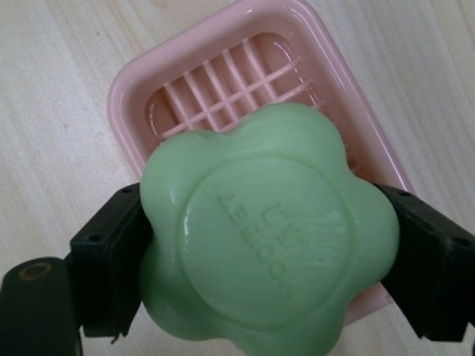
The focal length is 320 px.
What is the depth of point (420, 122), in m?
0.144
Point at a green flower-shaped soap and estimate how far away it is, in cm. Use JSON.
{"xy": [275, 242], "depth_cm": 6.6}
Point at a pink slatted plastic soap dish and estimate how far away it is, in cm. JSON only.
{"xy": [256, 58], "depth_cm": 12.9}
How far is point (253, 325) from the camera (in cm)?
6.8
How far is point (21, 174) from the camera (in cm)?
15.1
